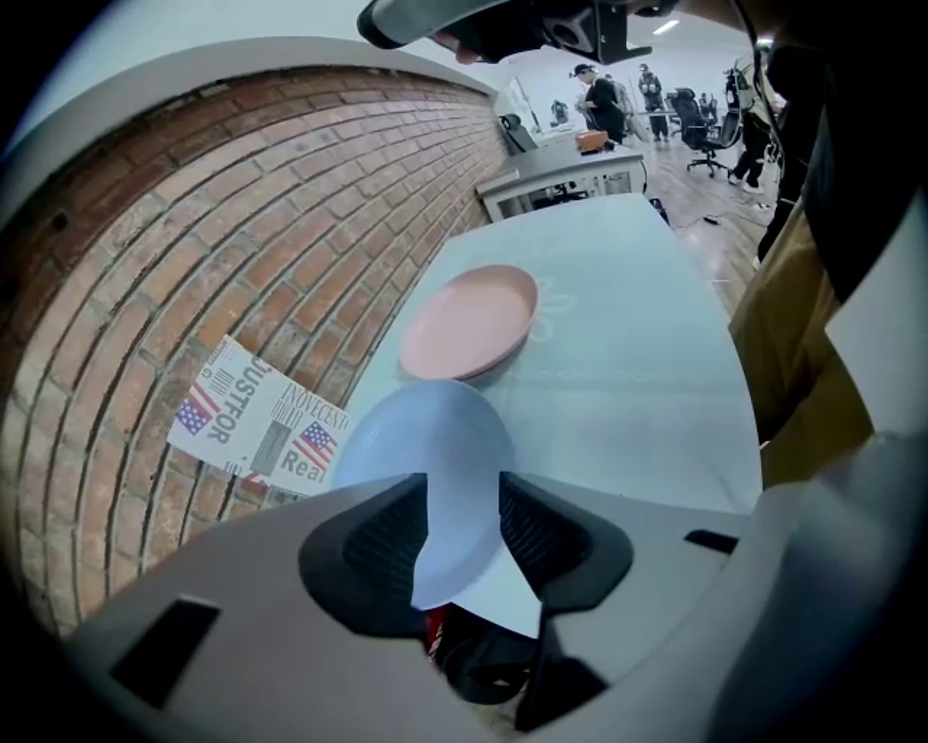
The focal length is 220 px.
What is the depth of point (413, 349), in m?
0.425
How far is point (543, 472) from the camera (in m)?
0.223
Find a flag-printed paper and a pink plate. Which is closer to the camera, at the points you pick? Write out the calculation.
Flag-printed paper: pixel (263, 423), depth ≈ 29.2 cm
Pink plate: pixel (471, 324), depth ≈ 41.7 cm
Comparison: 29.2 < 41.7
Answer: flag-printed paper
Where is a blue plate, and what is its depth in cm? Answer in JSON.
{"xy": [437, 437], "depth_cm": 29.5}
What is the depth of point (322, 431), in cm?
38.3
